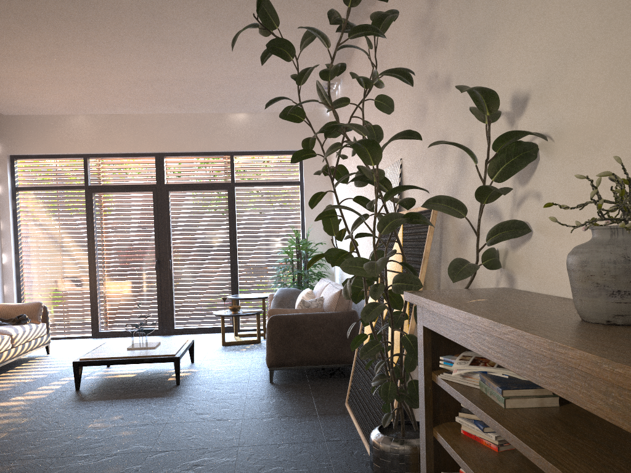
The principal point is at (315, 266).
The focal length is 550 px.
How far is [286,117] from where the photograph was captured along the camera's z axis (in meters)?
3.25

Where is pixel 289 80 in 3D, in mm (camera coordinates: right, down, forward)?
(-324, -2303, 6747)

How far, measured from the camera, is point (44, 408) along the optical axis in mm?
4835

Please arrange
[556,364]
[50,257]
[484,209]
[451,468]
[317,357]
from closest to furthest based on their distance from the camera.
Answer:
1. [556,364]
2. [451,468]
3. [484,209]
4. [317,357]
5. [50,257]

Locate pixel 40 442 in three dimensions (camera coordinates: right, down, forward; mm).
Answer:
(-2004, 1283, 3975)

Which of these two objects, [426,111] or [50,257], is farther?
[50,257]

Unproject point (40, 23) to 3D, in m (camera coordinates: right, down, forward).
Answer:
(-2.44, -2.16, 4.85)

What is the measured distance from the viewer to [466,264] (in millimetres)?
2182

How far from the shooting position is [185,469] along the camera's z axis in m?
3.41

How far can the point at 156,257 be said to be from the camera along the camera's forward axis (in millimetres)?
8713

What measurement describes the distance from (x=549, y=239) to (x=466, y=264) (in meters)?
0.32

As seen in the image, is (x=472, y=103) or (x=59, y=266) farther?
(x=59, y=266)

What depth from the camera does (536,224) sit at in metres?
2.11

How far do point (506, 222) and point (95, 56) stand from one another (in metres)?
5.11

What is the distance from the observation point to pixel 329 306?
224 inches

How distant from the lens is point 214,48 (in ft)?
18.3

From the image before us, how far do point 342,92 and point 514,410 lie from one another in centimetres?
612

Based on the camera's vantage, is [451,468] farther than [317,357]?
No

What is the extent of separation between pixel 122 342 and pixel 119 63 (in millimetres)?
3129

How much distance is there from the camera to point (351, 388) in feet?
15.0

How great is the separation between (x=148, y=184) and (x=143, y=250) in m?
1.07

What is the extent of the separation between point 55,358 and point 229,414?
3.73 meters

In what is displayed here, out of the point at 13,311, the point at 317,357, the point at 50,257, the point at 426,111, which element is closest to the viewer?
the point at 426,111
